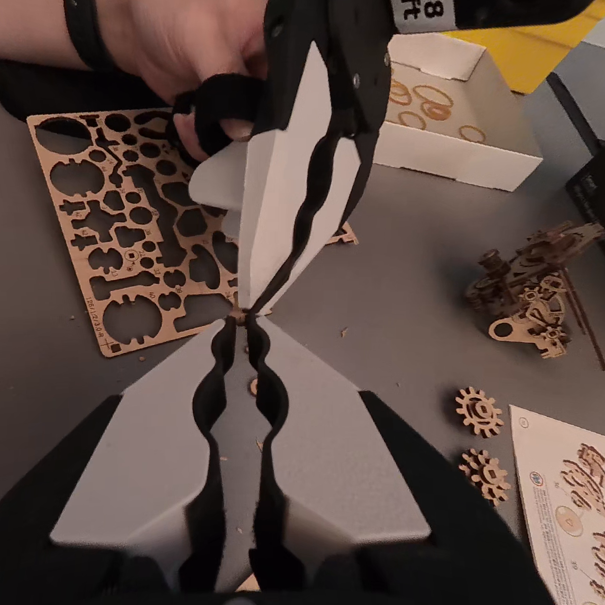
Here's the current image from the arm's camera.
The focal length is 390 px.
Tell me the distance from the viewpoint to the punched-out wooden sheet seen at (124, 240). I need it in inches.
Around 8.8 inches.
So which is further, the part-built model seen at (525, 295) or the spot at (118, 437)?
The part-built model seen at (525, 295).
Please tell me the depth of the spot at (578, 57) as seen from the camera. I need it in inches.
Around 25.9 inches.
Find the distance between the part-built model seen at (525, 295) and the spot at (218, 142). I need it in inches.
Around 7.7 inches.
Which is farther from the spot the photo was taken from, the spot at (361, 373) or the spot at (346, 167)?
The spot at (361, 373).
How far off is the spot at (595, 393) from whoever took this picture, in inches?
Around 11.0 inches.
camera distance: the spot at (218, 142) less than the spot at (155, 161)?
Yep.
